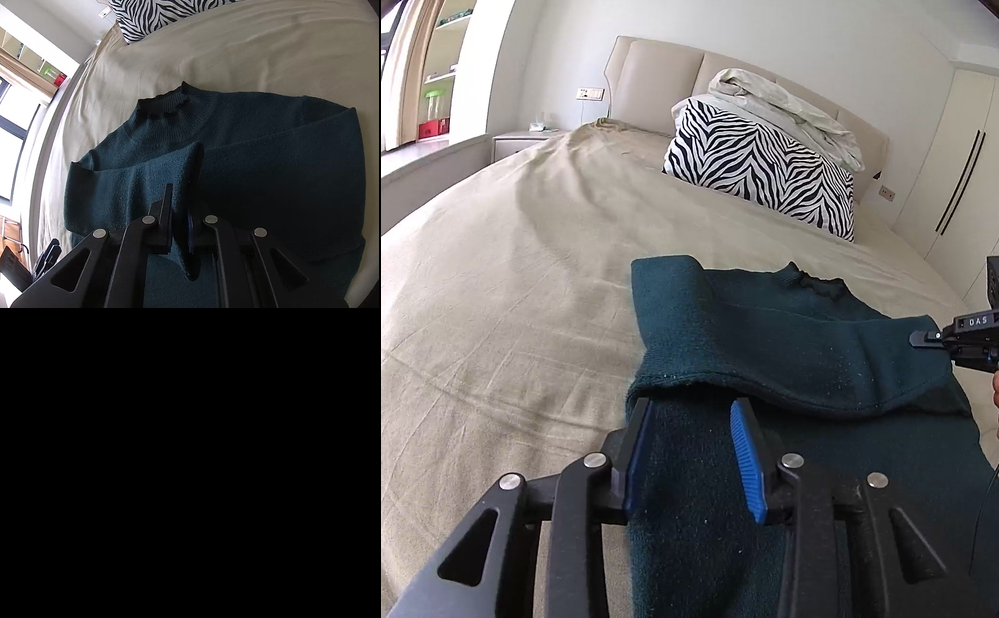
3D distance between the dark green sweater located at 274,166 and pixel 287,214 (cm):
5.1
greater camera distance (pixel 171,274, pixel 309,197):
pixel 171,274
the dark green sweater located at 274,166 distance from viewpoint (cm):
14.8
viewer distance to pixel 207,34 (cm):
30.7
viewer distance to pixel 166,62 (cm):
32.4
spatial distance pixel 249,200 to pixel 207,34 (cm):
37.0
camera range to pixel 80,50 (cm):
138.7
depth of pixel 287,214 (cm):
12.8
